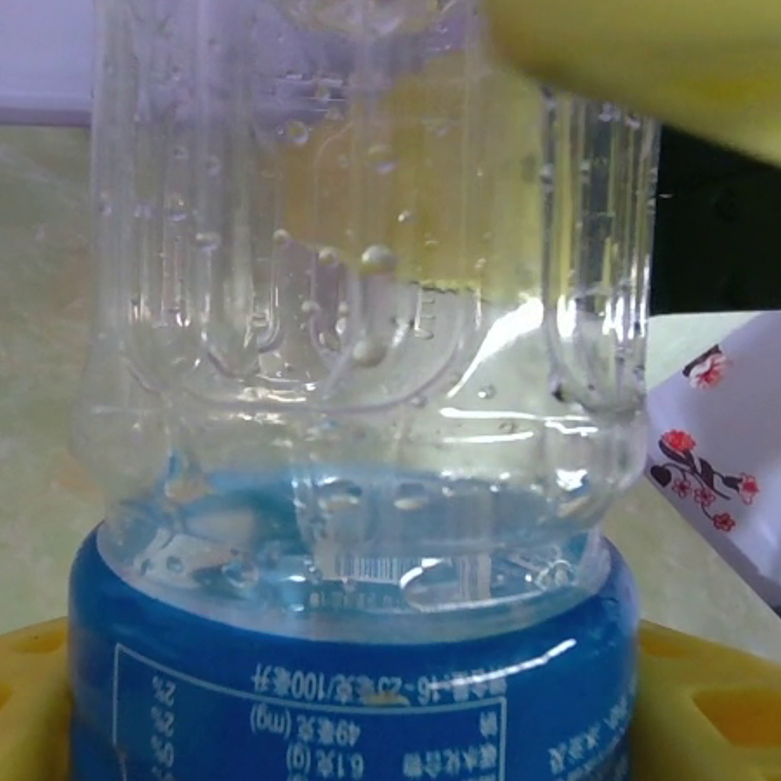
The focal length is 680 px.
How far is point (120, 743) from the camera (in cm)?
6.0
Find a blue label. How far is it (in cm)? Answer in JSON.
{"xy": [202, 714], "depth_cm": 5.6}
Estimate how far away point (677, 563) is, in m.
0.595
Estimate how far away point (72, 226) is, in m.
0.470
